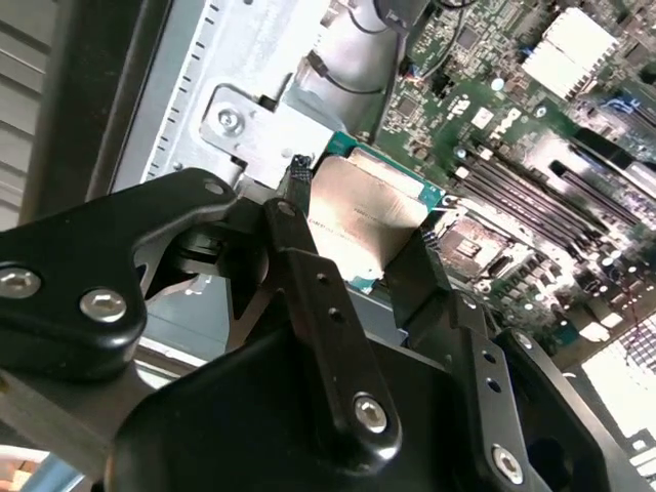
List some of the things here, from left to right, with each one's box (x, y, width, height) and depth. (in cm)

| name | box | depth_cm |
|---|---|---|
| silver metal bracket | [200, 86, 132, 103] | 23.0 |
| green motherboard | [378, 0, 278, 184] | 28.6 |

